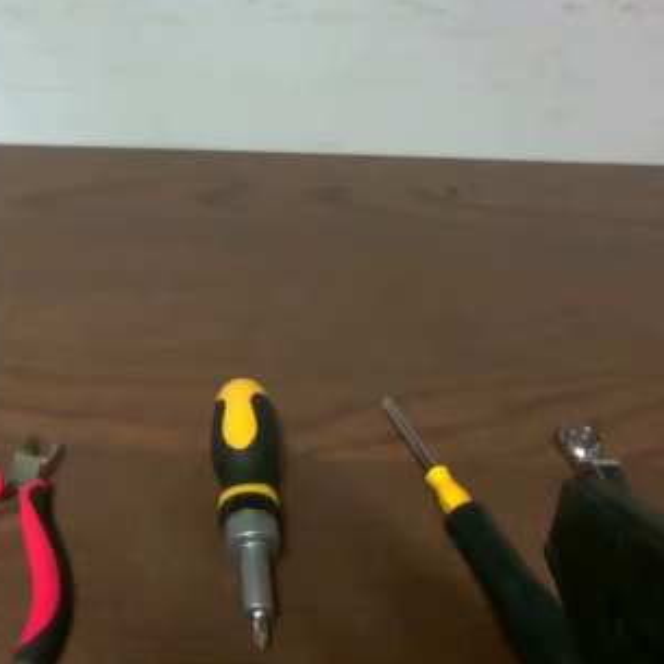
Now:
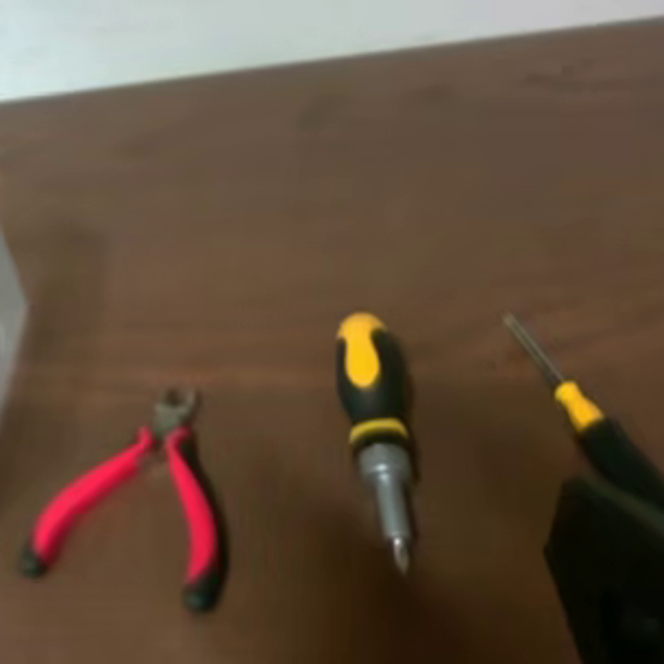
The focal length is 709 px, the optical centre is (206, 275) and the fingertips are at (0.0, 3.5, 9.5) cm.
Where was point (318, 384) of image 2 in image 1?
[189, 448]
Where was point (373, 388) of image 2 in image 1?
[248, 452]
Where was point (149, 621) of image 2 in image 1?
out of view
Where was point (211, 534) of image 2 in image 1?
[56, 594]
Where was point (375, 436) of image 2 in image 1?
[246, 501]
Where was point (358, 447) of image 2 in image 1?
[226, 511]
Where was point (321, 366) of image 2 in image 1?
[194, 430]
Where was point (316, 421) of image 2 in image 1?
[184, 484]
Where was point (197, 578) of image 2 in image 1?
[33, 640]
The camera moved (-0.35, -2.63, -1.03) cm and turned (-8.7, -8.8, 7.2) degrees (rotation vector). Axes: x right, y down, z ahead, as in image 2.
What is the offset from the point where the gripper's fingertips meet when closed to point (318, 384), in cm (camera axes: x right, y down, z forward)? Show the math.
Same point in image 1: (189, 448)
Lens distortion: small
Corrected for the turn = (189, 448) rotated by (8.7, 8.8, -7.2) degrees = (312, 332)
Parallax in y = 332 − 384 = -52 px
Pixels from centre = 332 − 275 = 57 px
Depth = (focal length × move down − pixels from centre × move ahead) / parallax = (709 × (-2.63) − 57 × (-1.03)) / (-52) = (-1864.67 − (-58.71)) / (-52) = -1805.96 / (-52) = 34.7 cm
Right of the camera = (x − centre x) × depth / focal length = (318 − 206) × 34.7 / 709 = 5.5 cm
Down from the camera = (y − centre y) × depth / focal length = (384 − 275) × 34.7 / 709 = 5.3 cm
From the fingertips = (right, down, depth) − fingertips = (5.5, 5.3, 34.7) − (0.0, 3.5, 9.5) = (5.5, 1.8, 25.2) cm
Between the fingers? no
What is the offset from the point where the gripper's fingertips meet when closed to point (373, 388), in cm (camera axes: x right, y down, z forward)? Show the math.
Same point in image 1: (248, 452)
Lens distortion: small
Corrected for the turn = (248, 452) rotated by (8.7, 8.8, -7.2) degrees = (372, 330)
Parallax in y = 330 − 388 = -58 px
Pixels from centre = 330 − 275 = 55 px
Depth = (focal length × move down − pixels from centre × move ahead) / parallax = (709 × (-2.63) − 55 × (-1.03)) / (-58) = (-1864.67 − (-56.65)) / (-58) = -1808.02 / (-58) = 31.2 cm
Right of the camera = (x − centre x) × depth / focal length = (373 − 206) × 31.2 / 709 = 7.3 cm
Down from the camera = (y − centre y) × depth / focal length = (388 − 275) × 31.2 / 709 = 5.0 cm
From the fingertips = (right, down, depth) − fingertips = (7.3, 5.0, 31.2) − (0.0, 3.5, 9.5) = (7.3, 1.5, 21.7) cm
Between the fingers? no
